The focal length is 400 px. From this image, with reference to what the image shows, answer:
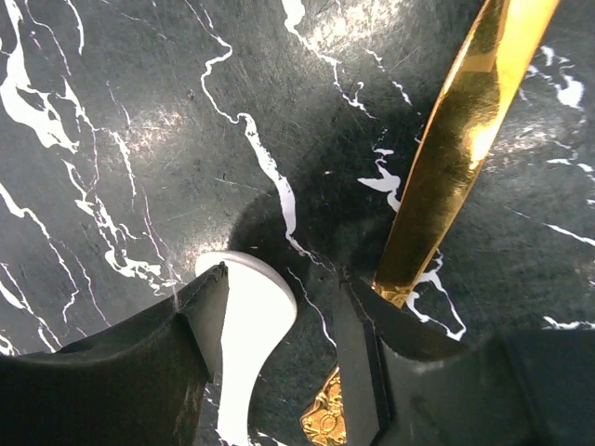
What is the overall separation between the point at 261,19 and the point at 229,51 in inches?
0.60

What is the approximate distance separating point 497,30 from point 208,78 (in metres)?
0.090

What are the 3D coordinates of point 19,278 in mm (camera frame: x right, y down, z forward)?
(-159, 32, 229)

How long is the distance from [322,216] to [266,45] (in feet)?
0.202

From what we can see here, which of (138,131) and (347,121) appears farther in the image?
(138,131)

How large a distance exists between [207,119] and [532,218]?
11.5 centimetres

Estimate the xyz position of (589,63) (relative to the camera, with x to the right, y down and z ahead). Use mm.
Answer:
(76, -42, 105)

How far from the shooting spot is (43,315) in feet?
0.782

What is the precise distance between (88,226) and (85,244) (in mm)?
12

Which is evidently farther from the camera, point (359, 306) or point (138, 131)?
point (138, 131)

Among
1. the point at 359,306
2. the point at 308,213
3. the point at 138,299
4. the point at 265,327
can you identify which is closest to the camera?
the point at 359,306

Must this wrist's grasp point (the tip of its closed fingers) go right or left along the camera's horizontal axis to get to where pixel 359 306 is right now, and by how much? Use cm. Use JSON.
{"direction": "right", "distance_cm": 2.3}

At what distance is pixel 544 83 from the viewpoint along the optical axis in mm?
110

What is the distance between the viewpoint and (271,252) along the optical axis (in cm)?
16.5

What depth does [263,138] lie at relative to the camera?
0.143m

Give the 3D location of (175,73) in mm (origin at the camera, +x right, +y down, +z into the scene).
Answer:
(-43, -52, 142)

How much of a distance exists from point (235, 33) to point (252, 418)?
0.631 feet

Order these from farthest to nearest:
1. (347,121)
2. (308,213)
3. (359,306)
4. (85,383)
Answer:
(308,213) → (347,121) → (359,306) → (85,383)

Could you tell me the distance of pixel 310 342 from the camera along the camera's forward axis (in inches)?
7.13

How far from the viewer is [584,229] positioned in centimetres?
12.3

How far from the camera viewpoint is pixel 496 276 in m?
0.139

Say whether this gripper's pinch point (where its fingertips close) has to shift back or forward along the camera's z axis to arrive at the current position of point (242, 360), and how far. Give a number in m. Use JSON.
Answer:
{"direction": "forward", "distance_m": 0.041}

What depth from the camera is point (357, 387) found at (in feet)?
0.294

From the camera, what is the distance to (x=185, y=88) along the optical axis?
0.143m

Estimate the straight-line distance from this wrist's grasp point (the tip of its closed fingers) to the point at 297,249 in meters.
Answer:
0.016

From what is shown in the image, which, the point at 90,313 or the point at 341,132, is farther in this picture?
the point at 90,313

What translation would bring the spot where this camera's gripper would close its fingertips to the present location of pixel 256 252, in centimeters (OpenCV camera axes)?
(-1.0, -0.7, 1.8)
